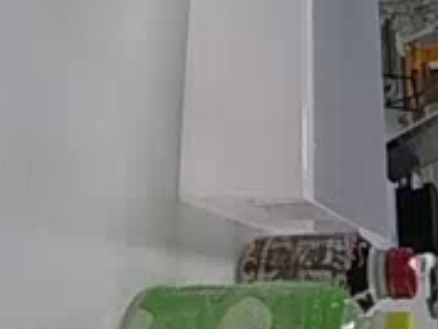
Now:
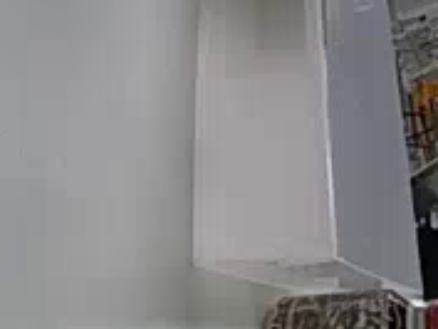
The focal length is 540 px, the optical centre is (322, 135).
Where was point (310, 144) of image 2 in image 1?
[289, 97]
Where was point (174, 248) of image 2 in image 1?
[162, 183]
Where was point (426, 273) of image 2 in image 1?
[403, 230]
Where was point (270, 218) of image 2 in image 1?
[250, 161]
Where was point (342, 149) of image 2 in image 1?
[325, 106]
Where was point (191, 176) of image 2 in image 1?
[180, 121]
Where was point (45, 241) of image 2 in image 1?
[51, 166]
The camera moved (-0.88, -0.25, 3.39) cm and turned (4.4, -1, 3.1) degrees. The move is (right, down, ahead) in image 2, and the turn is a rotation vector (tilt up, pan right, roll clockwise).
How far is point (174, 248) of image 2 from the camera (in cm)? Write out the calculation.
Same point in image 1: (162, 183)
Lens distortion: small
With the camera's turn undone = (162, 183) rotated by (-4.4, 1, -3.1) degrees = (175, 233)
Parallax in y = 233 − 248 = -15 px
Pixels from centre = 233 − 135 = 98 px
Depth = (focal length × move down − pixels from centre × move ahead) / parallax = (540 × (-0.25) − 98 × 3.39) / (-15) = (-135 − 332.22) / (-15) = -467.22 / (-15) = 31.1 cm
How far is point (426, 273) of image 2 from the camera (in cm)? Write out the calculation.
Same point in image 1: (403, 230)
Lens distortion: small
With the camera's turn undone = (403, 230) rotated by (-4.4, 1, -3.1) degrees = (420, 269)
Parallax in x = 420 − 426 = -6 px, too small to triangulate
Estimated depth ≈ 150.0 cm
